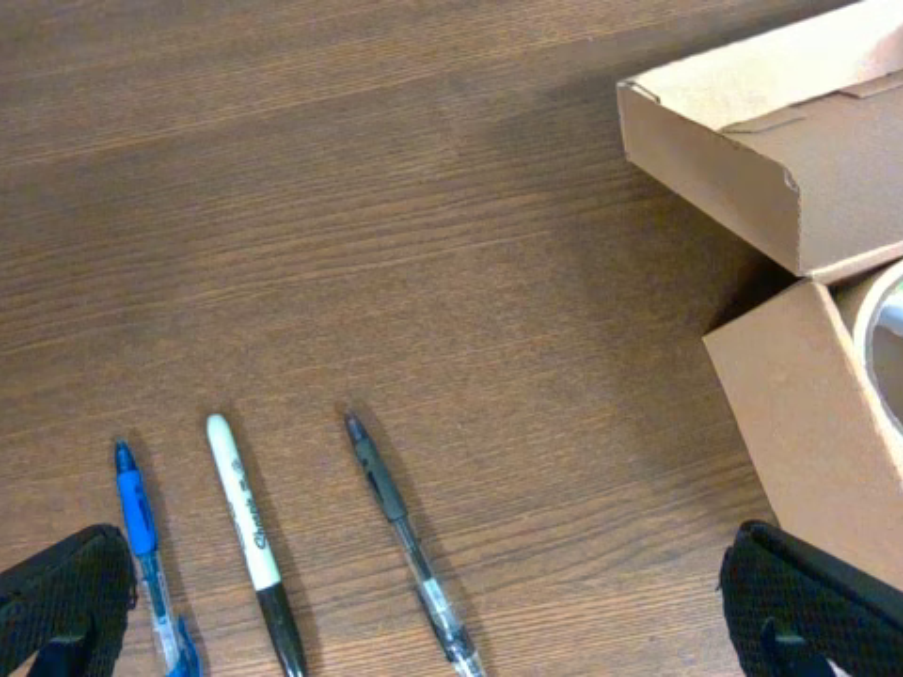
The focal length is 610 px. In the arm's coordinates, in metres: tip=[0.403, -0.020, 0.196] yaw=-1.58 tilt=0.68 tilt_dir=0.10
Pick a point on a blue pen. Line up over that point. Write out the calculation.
Blue pen: pixel (138, 506)
Going straight down, the gripper lands at: (473, 500)
Gap right in the picture ≈ -0.163 m
Gap up in the picture ≈ -0.006 m
Picture right, in the arm's axes = (cos(yaw), sin(yaw)) = (cos(-1.58), sin(-1.58)) = (-0.009, -1.000)
Picture up, in the arm's axes = (-sin(yaw), cos(yaw)) = (1.000, -0.009)
Move = gap right × picture right + gap up × picture up = -0.163 × (-0.009, -1.000) + (-0.006) × (1.000, -0.009) = (-0.005, 0.163) m
New position = tip + move = (0.403, -0.020) + (-0.005, 0.163) = (0.398, 0.143) m
Length of the move = √((-0.005)² + 0.163²) = 0.163 m
Lined up to begin with (within 0.02 m)? 0.163 ≥ 0.02, so no
